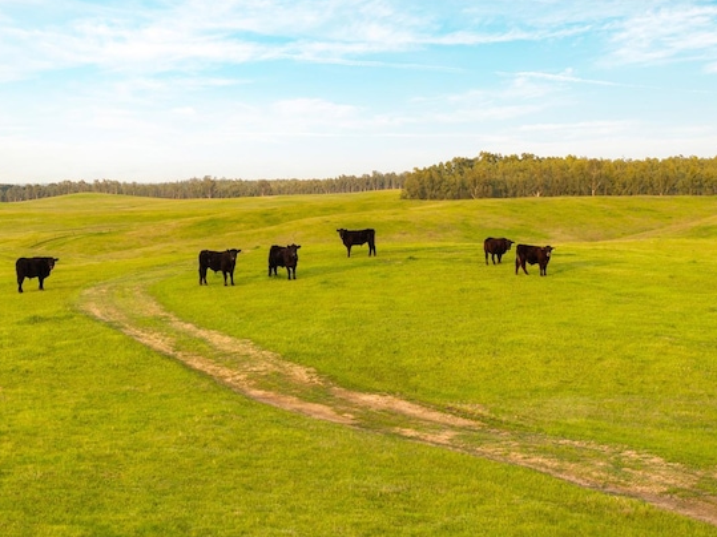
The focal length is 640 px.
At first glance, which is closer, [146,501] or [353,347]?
[146,501]

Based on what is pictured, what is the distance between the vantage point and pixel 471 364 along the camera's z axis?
2298 centimetres

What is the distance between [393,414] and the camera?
19119 millimetres

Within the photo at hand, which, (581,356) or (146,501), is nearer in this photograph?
(146,501)

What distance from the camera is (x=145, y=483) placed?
1336 centimetres

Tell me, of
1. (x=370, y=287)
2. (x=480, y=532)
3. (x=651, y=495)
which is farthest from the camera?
(x=370, y=287)

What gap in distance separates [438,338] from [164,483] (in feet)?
48.7

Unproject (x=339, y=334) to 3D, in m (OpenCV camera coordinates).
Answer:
(-0.80, 2.83, 27.54)

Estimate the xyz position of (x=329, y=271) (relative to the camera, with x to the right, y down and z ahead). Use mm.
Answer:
(-1945, 226, 42457)

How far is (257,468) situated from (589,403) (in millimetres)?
10387

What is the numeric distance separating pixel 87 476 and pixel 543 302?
23.5 m

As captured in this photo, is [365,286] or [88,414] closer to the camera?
[88,414]

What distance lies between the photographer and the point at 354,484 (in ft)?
43.5

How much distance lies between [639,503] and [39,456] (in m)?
13.1

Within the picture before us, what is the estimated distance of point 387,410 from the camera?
64.0 ft

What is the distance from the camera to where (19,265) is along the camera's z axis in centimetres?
4092

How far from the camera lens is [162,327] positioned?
101ft

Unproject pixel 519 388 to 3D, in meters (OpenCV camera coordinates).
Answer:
(5.19, 3.89, 20.75)

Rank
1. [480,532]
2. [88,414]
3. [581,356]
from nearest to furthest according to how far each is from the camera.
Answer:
[480,532], [88,414], [581,356]

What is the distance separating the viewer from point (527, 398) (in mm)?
19968

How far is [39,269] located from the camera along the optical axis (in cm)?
4187

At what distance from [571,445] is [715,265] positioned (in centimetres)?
3273

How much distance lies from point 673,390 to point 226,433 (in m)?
13.6
